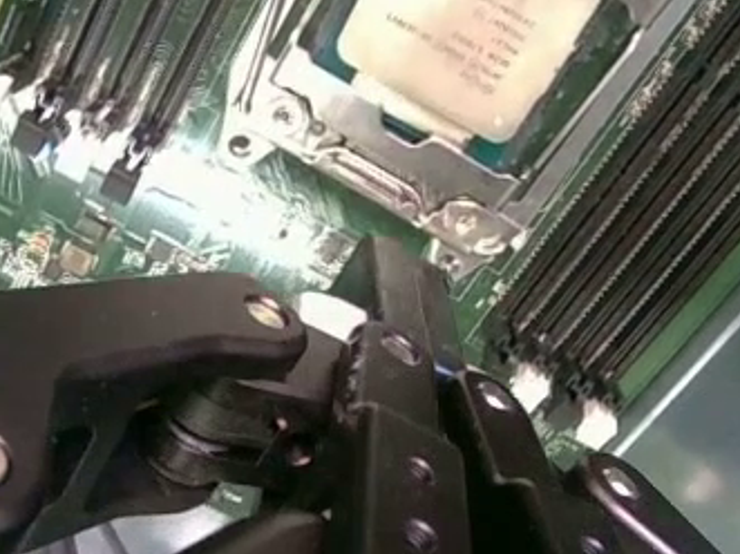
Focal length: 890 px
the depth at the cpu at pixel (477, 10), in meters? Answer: 0.186
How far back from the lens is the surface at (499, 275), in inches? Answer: 8.6
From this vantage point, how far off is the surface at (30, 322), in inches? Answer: 3.6
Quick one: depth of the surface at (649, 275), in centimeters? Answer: 21.8
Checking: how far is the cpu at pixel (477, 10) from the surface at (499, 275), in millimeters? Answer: 64
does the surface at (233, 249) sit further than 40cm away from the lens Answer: no
